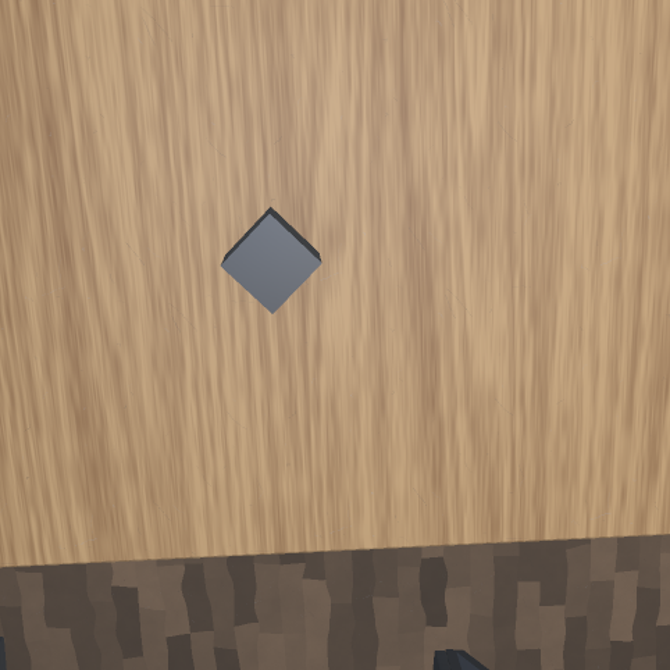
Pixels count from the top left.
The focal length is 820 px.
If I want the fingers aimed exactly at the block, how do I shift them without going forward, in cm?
Right: 0.4cm, up: 1.8cm.
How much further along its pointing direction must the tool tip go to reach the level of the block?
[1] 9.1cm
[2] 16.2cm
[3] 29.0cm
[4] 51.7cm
[3] 29.0cm
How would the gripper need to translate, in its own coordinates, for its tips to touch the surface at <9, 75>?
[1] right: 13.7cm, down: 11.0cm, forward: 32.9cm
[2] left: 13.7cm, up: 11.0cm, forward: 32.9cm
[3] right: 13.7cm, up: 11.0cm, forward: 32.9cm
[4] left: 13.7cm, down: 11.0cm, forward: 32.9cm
[2] left: 13.7cm, up: 11.0cm, forward: 32.9cm
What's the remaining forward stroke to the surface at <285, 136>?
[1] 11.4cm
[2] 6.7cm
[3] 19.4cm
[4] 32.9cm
[4] 32.9cm
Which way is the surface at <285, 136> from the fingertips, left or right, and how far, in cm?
Right: 1.0cm.
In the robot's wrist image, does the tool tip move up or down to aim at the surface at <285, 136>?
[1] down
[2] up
[2] up
